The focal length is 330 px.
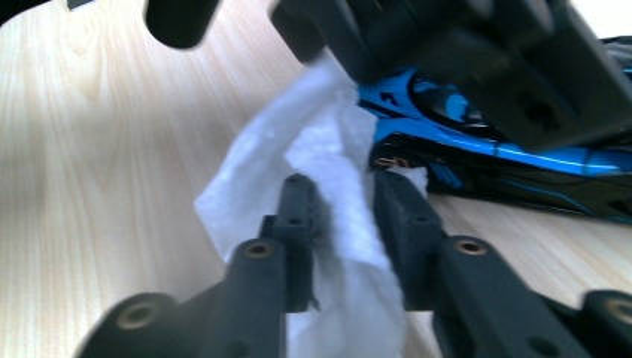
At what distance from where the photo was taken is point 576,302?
0.099 meters

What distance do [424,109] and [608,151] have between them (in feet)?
0.183

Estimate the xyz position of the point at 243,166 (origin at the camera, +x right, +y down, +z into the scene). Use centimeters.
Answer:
(-2.5, -0.4, 11.1)

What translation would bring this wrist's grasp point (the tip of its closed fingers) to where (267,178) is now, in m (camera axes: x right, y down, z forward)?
(-0.026, -0.007, 0.002)

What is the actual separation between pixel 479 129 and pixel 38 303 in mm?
180

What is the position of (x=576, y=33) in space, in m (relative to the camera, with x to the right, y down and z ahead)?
(0.054, -0.030, 0.067)

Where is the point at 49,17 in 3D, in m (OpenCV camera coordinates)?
(-0.222, -0.135, 0.269)

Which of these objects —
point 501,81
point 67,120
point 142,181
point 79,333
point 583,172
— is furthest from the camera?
point 67,120

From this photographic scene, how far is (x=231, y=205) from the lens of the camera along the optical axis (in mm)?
114

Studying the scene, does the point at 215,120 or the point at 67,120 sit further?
the point at 67,120

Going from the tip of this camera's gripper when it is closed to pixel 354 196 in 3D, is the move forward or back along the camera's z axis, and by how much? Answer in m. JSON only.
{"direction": "back", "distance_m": 0.019}

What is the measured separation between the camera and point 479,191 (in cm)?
11.7

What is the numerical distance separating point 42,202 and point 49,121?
0.203 ft

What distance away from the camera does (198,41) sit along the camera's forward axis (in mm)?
137

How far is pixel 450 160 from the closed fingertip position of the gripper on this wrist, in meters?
0.041

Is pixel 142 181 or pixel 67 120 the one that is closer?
pixel 142 181

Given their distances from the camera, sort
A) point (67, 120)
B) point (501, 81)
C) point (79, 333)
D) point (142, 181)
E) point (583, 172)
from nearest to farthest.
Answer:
point (501, 81) → point (583, 172) → point (79, 333) → point (142, 181) → point (67, 120)

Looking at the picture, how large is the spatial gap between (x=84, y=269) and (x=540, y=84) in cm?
16.9

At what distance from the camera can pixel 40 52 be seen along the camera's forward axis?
0.239 metres

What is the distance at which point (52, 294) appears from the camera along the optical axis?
0.426 feet

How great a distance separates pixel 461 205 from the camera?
0.122m

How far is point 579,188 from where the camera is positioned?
0.101 metres

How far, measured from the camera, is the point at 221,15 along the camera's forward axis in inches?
8.80

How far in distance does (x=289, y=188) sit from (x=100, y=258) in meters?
0.099

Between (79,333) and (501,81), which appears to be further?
(79,333)

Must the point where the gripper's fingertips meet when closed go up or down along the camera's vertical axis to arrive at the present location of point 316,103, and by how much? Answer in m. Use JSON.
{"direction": "up", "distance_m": 0.031}
